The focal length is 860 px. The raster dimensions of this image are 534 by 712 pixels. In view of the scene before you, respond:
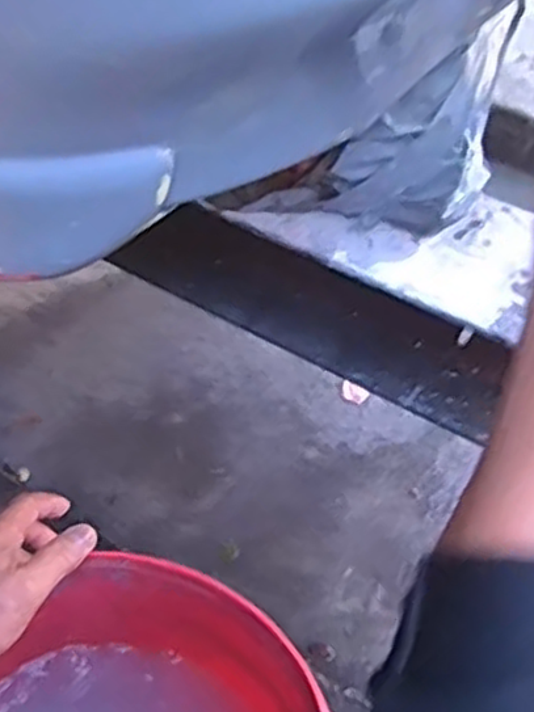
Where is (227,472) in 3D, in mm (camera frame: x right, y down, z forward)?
(-52, 153, 1117)

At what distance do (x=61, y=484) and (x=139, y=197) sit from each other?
84.8cm

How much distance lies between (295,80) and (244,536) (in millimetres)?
907

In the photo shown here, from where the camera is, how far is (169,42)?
0.233 meters

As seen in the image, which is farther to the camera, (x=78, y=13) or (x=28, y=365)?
(x=28, y=365)

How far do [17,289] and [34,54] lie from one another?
1.117 meters

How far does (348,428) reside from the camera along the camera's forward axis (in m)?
1.172

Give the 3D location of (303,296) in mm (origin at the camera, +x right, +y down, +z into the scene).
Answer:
(32, -52, 817)

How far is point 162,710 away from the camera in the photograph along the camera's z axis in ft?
2.059

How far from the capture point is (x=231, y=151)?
0.311m

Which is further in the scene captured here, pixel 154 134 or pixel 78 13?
pixel 154 134

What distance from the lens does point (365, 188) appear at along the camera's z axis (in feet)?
1.402

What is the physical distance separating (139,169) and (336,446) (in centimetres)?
89.4

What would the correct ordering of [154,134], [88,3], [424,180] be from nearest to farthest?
[88,3]
[154,134]
[424,180]

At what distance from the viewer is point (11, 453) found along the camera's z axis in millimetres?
1129

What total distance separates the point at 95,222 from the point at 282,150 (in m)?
0.074

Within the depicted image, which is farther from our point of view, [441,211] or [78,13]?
[441,211]

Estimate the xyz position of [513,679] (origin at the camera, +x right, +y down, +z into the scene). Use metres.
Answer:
(0.069, 0.091, 0.241)

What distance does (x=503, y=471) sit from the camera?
0.889 ft

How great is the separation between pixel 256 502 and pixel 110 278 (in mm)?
436

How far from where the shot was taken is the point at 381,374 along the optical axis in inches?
30.21

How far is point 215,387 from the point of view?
3.956 feet

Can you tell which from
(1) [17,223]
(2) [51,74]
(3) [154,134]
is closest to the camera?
(2) [51,74]
